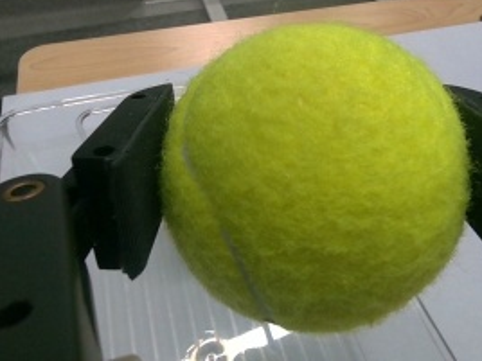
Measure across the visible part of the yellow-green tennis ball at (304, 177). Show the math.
True size: about 6.7 cm
Edge pixels: (162, 177), (466, 177)
Size in the image = 466 - 162 = 304 px
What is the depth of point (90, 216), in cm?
7.9
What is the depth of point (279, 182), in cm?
7.2
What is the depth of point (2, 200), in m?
0.07
